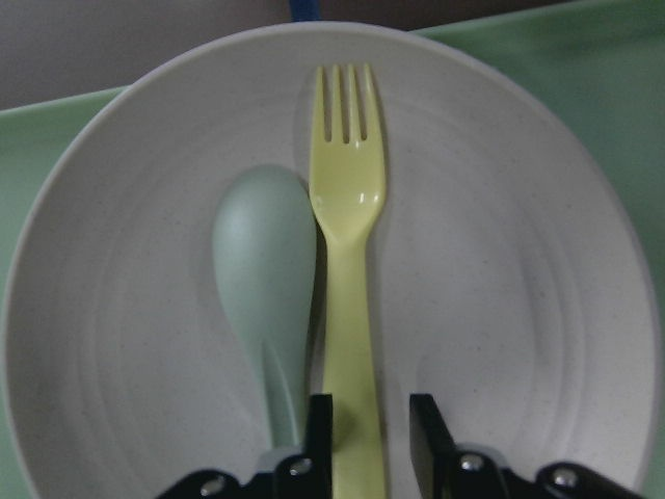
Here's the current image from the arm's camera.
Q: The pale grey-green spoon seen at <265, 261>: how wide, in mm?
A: About 31 millimeters
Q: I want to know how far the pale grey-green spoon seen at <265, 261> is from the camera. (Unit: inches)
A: About 6.2 inches
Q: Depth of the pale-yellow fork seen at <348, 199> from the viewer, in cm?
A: About 16.4 centimeters
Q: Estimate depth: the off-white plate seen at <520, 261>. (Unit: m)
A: About 0.159 meters
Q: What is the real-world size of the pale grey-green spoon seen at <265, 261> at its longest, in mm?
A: About 80 millimeters
